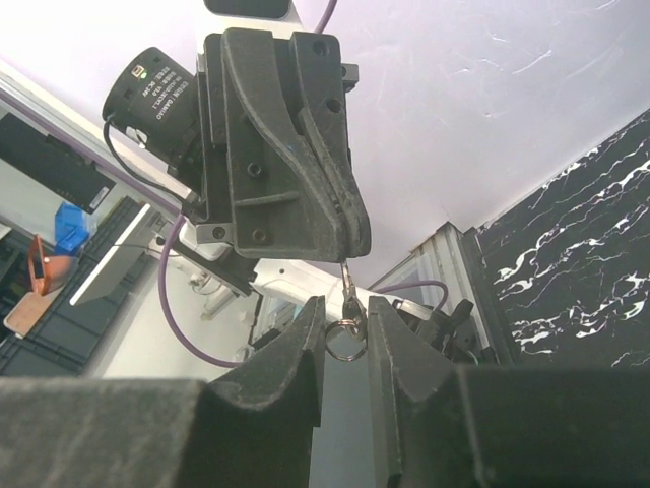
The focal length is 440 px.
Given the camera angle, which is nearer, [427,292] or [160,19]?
[160,19]

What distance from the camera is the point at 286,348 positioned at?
96 millimetres

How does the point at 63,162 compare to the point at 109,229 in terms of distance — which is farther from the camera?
the point at 109,229

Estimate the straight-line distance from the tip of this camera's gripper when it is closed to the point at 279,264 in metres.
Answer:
0.415

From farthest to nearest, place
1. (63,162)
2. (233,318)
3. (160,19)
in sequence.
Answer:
(233,318) > (63,162) > (160,19)

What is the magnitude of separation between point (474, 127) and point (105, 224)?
8.312 ft

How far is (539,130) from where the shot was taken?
0.685 metres

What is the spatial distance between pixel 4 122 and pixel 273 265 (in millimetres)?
561

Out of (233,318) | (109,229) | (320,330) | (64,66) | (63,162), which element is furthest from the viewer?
(109,229)

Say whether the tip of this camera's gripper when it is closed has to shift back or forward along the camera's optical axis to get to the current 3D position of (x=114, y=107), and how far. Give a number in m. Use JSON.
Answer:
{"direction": "forward", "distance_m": 0.112}

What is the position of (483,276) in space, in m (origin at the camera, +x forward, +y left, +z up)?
(0.656, -0.243, -0.049)

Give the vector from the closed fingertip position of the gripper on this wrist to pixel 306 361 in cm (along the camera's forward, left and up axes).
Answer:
(-6.0, 0.6, -0.5)

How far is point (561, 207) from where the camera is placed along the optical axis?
2.007 ft

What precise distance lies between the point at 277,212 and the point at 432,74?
0.544 metres

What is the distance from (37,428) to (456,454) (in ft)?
0.108

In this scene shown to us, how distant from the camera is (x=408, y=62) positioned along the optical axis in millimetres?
641

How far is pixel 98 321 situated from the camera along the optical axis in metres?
2.345

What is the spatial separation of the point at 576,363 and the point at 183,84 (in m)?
0.464

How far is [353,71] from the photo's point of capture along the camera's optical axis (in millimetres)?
225

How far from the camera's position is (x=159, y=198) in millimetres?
746

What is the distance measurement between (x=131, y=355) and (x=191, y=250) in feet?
6.762

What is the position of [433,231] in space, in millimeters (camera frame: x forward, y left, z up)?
(817, -204, 24)

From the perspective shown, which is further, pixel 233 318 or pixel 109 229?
pixel 109 229

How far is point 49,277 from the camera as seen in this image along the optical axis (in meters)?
2.329

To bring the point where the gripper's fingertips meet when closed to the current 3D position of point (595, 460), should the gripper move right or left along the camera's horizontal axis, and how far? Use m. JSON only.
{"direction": "right", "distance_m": 0.016}

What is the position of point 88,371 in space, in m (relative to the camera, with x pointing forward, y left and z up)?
(2.190, 1.139, -0.618)

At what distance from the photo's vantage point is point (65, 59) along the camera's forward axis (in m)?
0.667
